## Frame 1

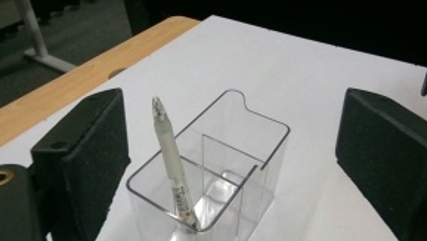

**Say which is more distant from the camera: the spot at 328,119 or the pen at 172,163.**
It's the spot at 328,119.

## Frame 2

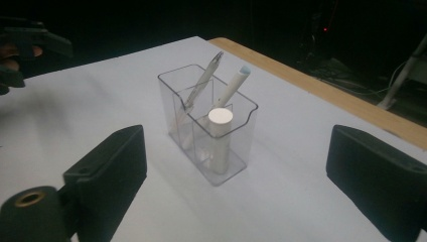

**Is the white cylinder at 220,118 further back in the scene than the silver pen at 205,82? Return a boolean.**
False

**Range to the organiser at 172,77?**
Its depth is about 296 mm.

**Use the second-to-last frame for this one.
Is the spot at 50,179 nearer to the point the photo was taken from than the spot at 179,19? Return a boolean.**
True

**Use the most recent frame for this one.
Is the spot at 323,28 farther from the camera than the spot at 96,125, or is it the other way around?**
It's the spot at 323,28.

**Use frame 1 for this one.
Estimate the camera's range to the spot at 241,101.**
It's 276 mm away.

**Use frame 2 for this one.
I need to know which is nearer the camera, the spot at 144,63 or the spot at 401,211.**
Closer: the spot at 401,211

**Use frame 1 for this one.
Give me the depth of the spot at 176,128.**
It's 390 mm away.

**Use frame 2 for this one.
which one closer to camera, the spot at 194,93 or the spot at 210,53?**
Should be the spot at 194,93.

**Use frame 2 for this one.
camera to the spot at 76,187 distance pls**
Its depth is about 56 mm.

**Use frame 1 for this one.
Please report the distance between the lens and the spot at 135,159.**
It's about 351 mm away.

